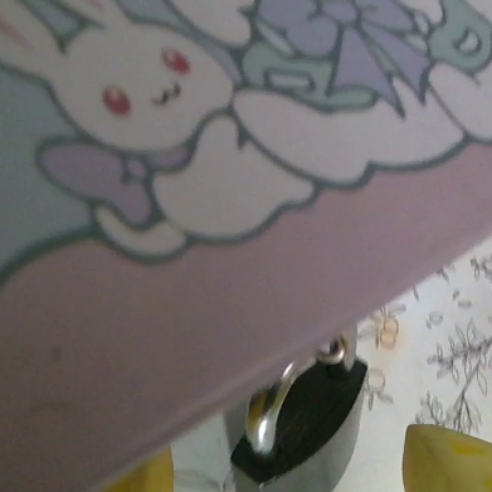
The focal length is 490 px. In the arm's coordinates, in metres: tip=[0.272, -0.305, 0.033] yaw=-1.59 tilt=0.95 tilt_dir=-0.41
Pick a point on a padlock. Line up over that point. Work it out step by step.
Padlock: pixel (297, 442)
Spot straight below the gripper: (288, 453)
Offset right in the image ≈ 0.002 m
Offset up in the image ≈ 0.002 m
Image right, in the arm's axes = (cos(yaw), sin(yaw)) = (cos(-1.59), sin(-1.59)) = (-0.019, -1.000)
Image up, in the arm's axes = (-sin(yaw), cos(yaw)) = (1.000, -0.019)
Move = offset right · image right + offset up · image up = 0.002 · (-0.019, -1.000) + 0.002 · (1.000, -0.019) = (0.002, -0.002) m
Goal = tip + move = (0.272, -0.305) + (0.002, -0.002) = (0.274, -0.307) m
Distance to move = √(0.002² + (-0.002)²) = 0.003 m
Lined up before moving (within 0.02 m)? 0.003 < 0.02, so yes
